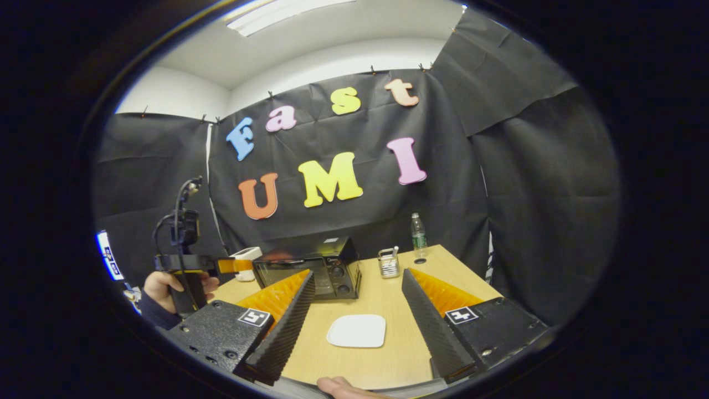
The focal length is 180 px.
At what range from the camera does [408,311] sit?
1.280ft

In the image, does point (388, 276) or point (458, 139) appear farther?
point (458, 139)

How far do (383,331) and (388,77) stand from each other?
161.9 centimetres

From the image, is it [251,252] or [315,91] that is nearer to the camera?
[251,252]

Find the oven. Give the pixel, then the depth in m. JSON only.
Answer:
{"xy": [338, 259], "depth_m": 0.493}

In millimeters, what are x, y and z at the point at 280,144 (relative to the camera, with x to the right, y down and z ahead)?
(-523, -462, 1090)

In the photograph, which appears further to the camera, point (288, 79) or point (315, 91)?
point (288, 79)

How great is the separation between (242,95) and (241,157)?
1.194m

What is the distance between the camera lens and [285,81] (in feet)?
4.165

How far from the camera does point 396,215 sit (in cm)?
99.2

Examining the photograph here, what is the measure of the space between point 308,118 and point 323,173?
0.479 m

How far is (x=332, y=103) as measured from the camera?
3.512 feet

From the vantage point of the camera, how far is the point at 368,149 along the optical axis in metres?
1.036

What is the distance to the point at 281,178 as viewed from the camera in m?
1.078

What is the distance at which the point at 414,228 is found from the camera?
2.488 ft

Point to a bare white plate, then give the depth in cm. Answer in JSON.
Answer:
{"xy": [357, 331], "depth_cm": 33.4}

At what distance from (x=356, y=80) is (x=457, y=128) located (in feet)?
2.782

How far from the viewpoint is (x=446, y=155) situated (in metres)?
0.938

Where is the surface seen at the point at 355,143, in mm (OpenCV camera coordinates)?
(-6, -419, 1052)
